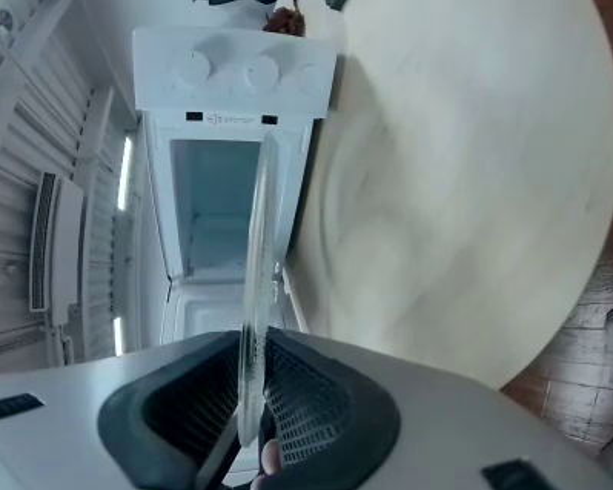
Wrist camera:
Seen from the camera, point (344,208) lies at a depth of 29.6 centimeters.
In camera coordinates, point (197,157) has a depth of 50.1 centimeters.
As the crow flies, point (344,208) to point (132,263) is 437.7 centimeters.
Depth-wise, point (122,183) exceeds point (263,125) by 240.4 centimeters.
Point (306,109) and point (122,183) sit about 371.9 centimeters from each other.
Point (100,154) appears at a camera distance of 236.8 centimeters.
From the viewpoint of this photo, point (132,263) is 338.5 centimeters away.
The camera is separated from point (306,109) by 27.5 centimeters.
